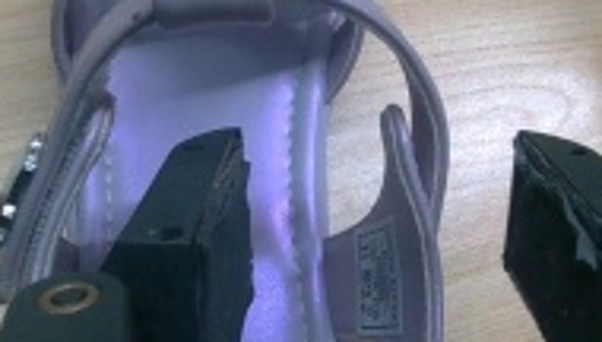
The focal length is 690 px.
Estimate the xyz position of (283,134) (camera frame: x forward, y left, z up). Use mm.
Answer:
(135, 3, 7)

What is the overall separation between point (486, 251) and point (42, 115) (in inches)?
4.27

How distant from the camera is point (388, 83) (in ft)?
0.580

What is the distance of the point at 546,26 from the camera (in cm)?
19.1

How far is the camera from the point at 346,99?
0.173 m

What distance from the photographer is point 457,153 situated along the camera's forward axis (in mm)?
172

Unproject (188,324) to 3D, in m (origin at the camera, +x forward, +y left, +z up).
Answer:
(0.080, 0.013, -0.018)

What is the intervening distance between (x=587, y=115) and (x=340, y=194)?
7.3cm

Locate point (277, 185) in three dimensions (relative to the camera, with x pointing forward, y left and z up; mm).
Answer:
(133, 4, -3)

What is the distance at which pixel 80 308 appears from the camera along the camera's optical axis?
7.5 cm

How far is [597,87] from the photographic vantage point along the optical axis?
186mm

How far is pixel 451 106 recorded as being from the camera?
177 mm

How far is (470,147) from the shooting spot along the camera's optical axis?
0.567 feet

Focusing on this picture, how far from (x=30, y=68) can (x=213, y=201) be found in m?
0.094

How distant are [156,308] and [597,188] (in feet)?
0.199

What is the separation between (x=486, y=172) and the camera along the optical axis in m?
0.171
